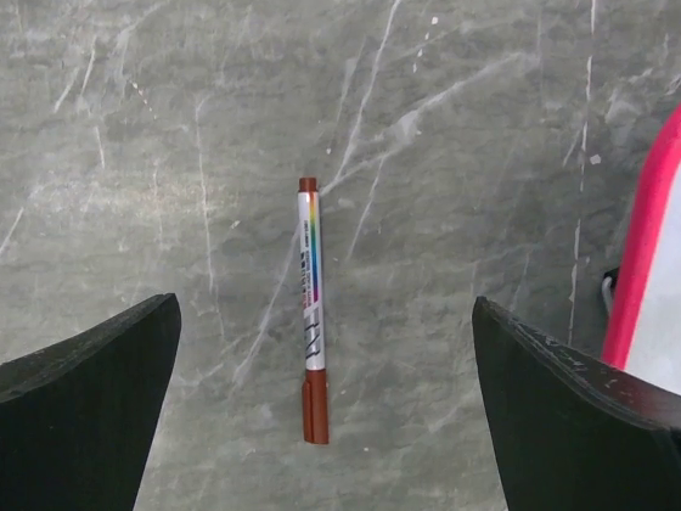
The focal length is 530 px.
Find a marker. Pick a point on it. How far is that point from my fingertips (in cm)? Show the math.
Where the fingertips would meet: at (324, 308), depth ≈ 14.9 cm
Marker: at (313, 318), depth ≈ 28.0 cm
Ahead = object depth - fingertip depth = 28.0 - 14.9 = 13.1 cm
Right of the fingertips ≈ -1.2 cm
Down from the fingertips ≈ 2.1 cm
Straight-line distance = √(ahead² + right² + down²) = √(13.1² + (-1.2)² + 2.1²) = 13.3 cm
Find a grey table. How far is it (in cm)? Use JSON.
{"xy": [16, 134], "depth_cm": 24.8}
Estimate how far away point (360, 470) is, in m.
0.292
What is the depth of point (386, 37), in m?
0.286
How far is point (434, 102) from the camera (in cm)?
29.3
